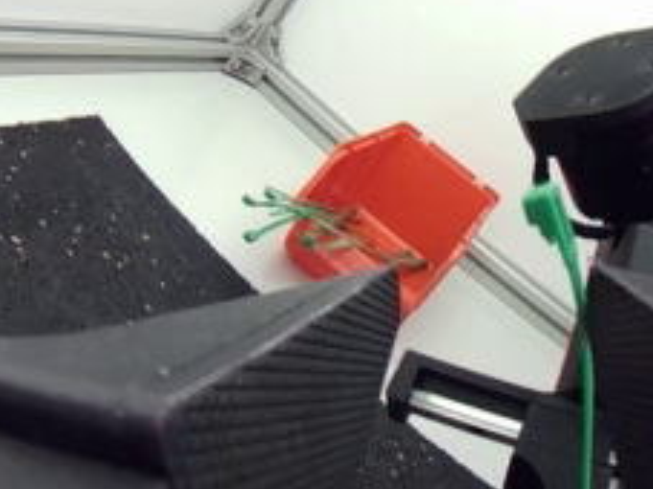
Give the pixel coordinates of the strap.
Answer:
(588,412)

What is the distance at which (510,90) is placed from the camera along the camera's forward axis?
0.787 m

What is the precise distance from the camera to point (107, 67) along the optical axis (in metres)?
0.684

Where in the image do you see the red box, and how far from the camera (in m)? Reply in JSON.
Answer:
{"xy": [369, 199], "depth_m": 0.772}

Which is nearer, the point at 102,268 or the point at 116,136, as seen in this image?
the point at 102,268

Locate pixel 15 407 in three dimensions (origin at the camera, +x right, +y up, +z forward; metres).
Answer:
(-0.023, -0.013, 0.044)

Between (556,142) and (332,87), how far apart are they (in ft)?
2.347

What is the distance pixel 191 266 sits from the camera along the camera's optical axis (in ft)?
1.700

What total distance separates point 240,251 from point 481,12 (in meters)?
0.447

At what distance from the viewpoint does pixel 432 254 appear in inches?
29.89

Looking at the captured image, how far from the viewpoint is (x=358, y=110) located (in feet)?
2.917

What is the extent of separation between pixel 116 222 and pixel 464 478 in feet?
1.090

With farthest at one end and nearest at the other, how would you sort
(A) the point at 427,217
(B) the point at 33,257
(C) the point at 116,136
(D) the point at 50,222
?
1. (A) the point at 427,217
2. (C) the point at 116,136
3. (D) the point at 50,222
4. (B) the point at 33,257

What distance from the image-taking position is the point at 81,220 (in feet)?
1.566

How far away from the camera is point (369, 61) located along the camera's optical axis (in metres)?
0.864

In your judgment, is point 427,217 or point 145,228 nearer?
point 145,228

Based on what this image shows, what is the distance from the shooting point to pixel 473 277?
32.50 inches

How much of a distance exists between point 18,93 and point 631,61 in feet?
1.765

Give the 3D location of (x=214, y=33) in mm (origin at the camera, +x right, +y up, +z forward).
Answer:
(-164, 282, 864)
